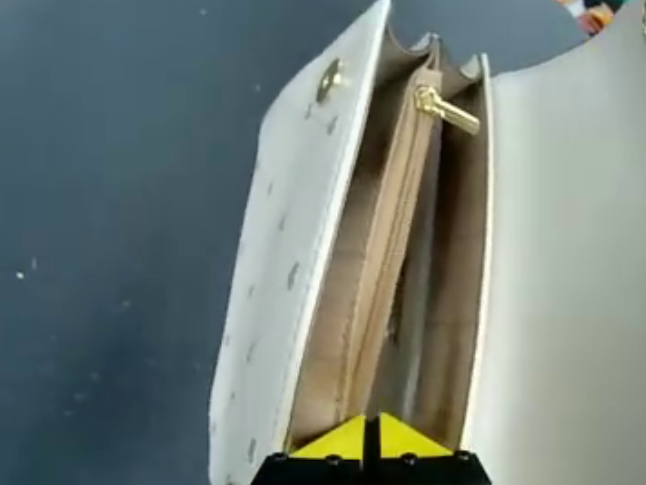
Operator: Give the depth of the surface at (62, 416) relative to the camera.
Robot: ~14.6 centimeters
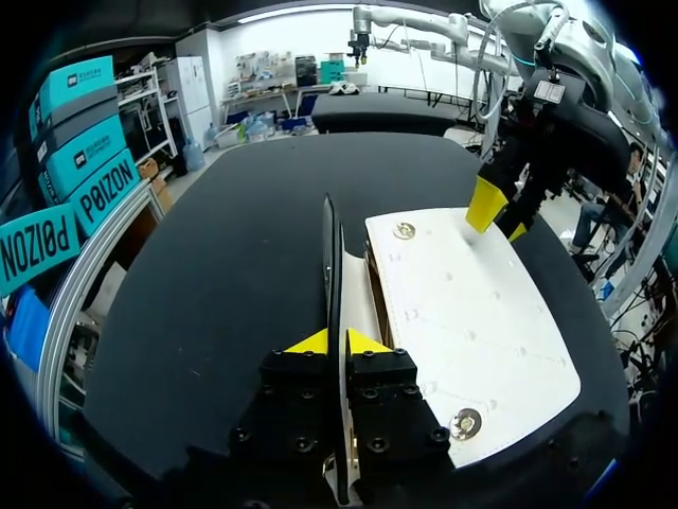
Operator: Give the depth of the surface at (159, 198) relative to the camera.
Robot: ~72.3 centimeters
